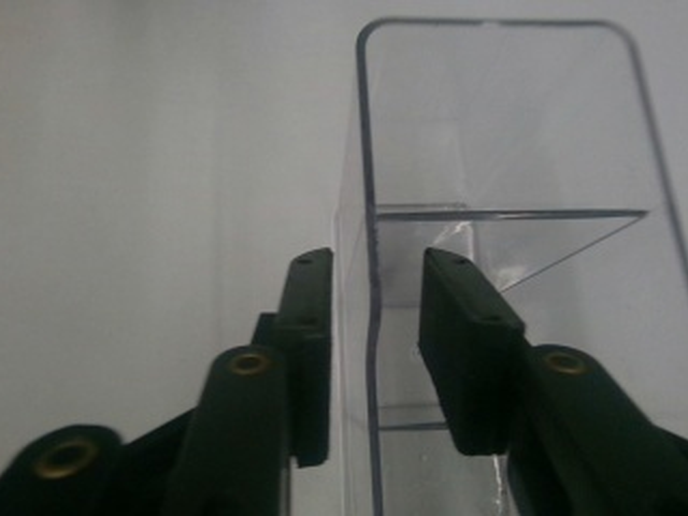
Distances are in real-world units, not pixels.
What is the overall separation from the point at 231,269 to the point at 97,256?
52mm

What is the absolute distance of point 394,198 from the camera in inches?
7.87

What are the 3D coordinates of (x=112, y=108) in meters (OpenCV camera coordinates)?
(-0.100, -0.065, 0.197)

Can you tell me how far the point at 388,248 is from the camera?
7.65 inches

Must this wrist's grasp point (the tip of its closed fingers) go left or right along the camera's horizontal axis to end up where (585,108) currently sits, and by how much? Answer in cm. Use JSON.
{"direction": "right", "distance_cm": 10.9}

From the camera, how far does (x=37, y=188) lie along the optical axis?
0.184m

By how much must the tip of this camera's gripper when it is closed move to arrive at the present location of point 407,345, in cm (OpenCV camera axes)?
(2.0, 2.8, 7.1)

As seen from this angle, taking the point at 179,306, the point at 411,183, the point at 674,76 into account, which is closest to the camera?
the point at 179,306

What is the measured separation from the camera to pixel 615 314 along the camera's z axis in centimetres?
19.6

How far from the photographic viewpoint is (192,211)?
0.620 feet

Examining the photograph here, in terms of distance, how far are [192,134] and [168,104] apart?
0.018 meters

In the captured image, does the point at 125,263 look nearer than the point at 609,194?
Yes

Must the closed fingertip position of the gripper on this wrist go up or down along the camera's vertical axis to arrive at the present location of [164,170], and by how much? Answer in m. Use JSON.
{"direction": "up", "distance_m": 0.043}

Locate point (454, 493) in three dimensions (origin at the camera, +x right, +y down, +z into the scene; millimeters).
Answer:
(40, 86, 171)

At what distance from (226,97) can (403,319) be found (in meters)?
0.123

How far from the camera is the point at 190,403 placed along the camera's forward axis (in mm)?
169

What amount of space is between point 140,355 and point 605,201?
0.672 feet

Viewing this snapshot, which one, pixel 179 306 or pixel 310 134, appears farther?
pixel 310 134

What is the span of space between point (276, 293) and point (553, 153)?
13.9 cm

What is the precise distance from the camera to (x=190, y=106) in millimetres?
202

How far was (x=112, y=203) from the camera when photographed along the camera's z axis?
0.611ft

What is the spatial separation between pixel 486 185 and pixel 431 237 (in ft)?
0.118

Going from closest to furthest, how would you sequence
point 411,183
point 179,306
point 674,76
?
point 179,306, point 411,183, point 674,76

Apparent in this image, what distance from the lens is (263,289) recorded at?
18.4cm

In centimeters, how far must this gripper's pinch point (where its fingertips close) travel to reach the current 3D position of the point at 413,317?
8.0

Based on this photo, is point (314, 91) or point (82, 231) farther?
point (314, 91)

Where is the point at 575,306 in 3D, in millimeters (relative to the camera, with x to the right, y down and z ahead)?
(95, 20, 196)
